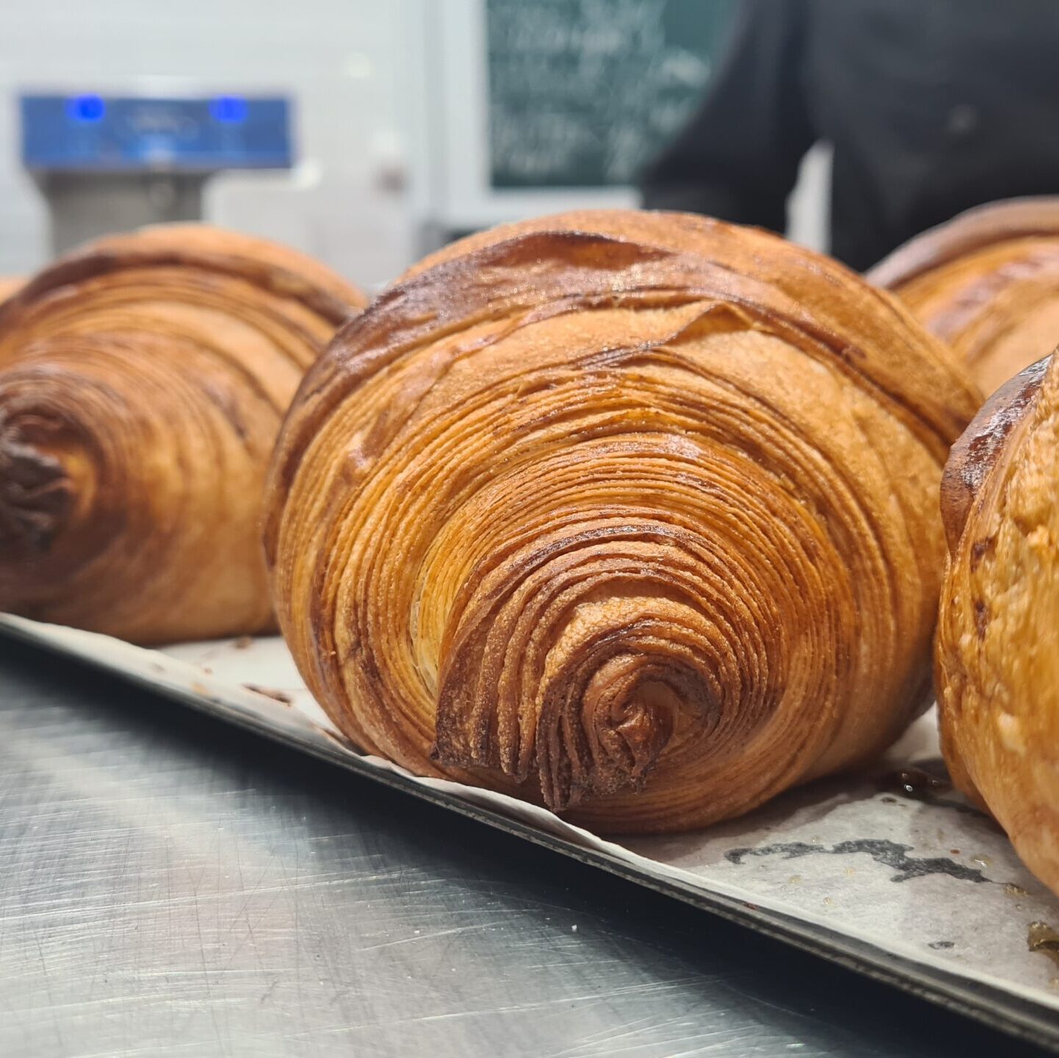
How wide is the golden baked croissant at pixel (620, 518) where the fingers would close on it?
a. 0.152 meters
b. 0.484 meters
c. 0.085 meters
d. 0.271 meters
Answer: c.
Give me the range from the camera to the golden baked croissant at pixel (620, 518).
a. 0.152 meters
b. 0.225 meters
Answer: b.
